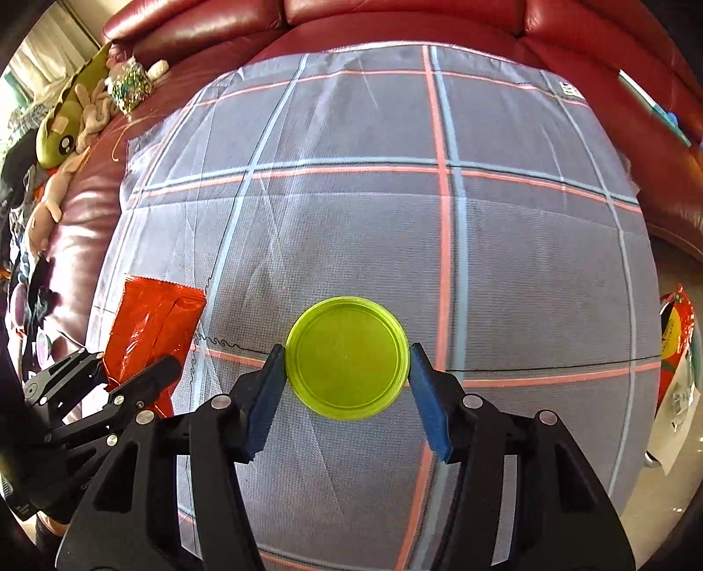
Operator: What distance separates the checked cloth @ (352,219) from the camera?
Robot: 183 millimetres.
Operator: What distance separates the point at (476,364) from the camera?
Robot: 141 millimetres.
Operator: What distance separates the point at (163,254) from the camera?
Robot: 208 millimetres.
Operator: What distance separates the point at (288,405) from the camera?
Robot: 152 millimetres.
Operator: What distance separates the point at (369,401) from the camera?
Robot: 113 millimetres.
